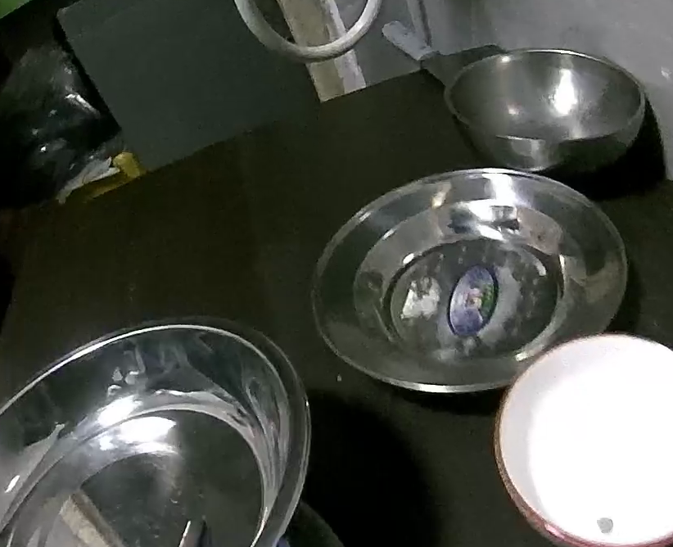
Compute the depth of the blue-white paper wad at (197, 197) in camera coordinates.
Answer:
This photo doesn't show any blue-white paper wad.
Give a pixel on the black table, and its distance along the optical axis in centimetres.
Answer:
(201, 211), 45.9 cm
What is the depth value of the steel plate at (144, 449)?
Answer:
20.7 cm.
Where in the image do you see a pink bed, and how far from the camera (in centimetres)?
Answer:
I'd need a view that shows the pink bed, and this one doesn't.
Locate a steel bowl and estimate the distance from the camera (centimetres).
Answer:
(549, 105), 37.8 cm
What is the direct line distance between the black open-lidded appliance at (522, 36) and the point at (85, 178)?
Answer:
There isn't a black open-lidded appliance in this view.
